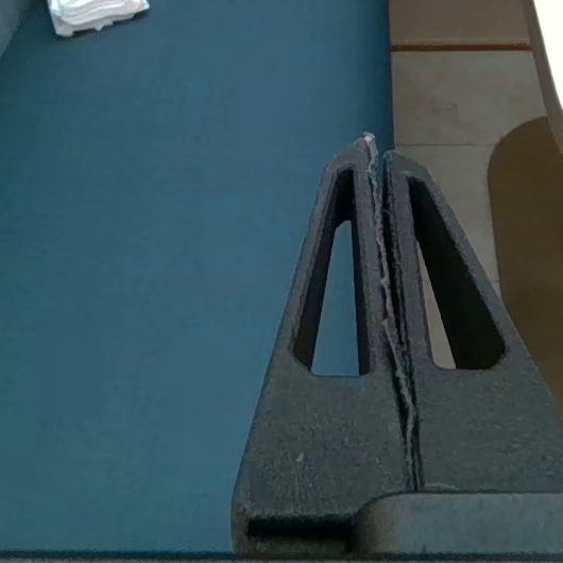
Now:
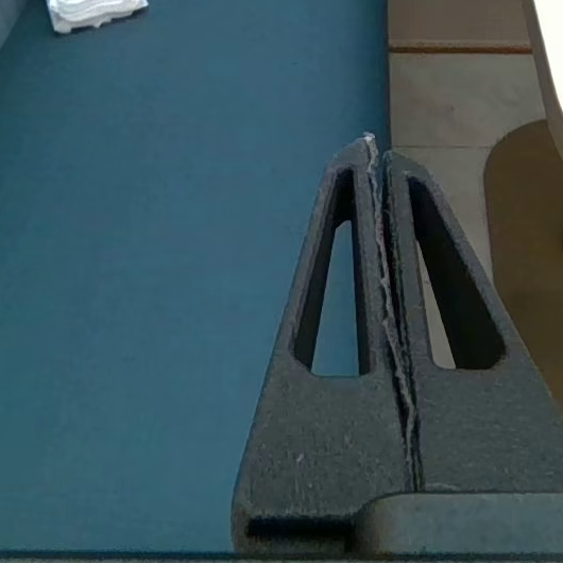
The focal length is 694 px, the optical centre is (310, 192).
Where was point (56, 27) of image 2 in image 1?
[58, 30]
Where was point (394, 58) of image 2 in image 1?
[396, 57]
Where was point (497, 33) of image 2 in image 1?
[498, 30]
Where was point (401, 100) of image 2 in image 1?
[403, 98]
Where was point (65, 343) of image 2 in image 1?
[70, 346]
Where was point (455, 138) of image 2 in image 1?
[458, 136]
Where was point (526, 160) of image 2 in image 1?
[530, 158]
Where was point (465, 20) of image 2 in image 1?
[467, 18]
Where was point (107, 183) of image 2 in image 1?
[110, 185]
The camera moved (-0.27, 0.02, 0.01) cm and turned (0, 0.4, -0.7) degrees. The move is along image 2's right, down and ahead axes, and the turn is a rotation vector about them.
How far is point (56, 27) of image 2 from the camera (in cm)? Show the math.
Same point in image 1: (58, 30)
Lens distortion: small
Corrected for the turn = (58, 30) rotated by (0, -0.4, 0.7) degrees = (55, 26)
Parallax in x = 55 − 56 = -1 px, too small to triangulate
Estimated depth ≈ 98.8 cm
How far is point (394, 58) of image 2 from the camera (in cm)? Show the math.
Same point in image 1: (396, 57)
Lens distortion: small
Corrected for the turn = (396, 57) rotated by (0, -0.4, 0.7) degrees = (393, 58)
Parallax in x = 393 − 394 = -1 px, too small to triangulate
Estimated depth ≈ 170.3 cm
